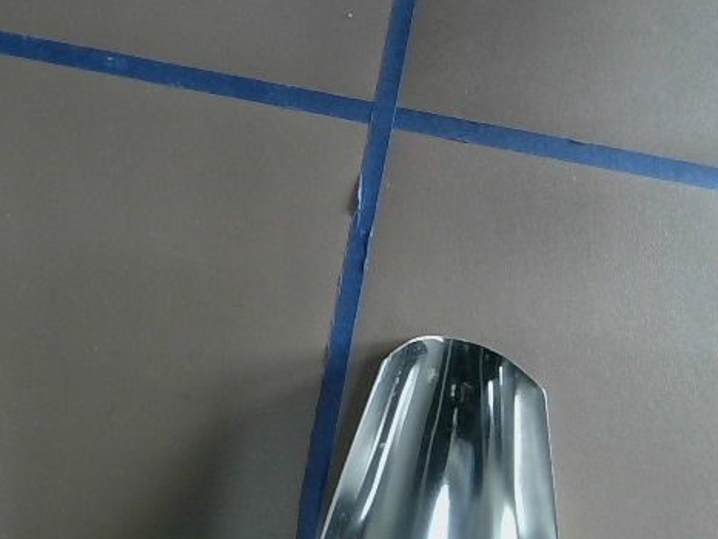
Operator: Need depth of pixel <97, 262> from the camera.
Robot: 309 mm.
Operator: What's the z-distance of pixel <284, 395> from the camera?
Robot: 315 mm.
Operator: Along the viewing direction, how far away is pixel <521, 371>?
Robot: 317 mm.
Operator: Please compute the straight-line distance between pixel <563, 521> and pixel <521, 371>.
Robot: 70 mm.
Operator: camera to pixel <626, 261> distance pls
Robot: 324 mm.
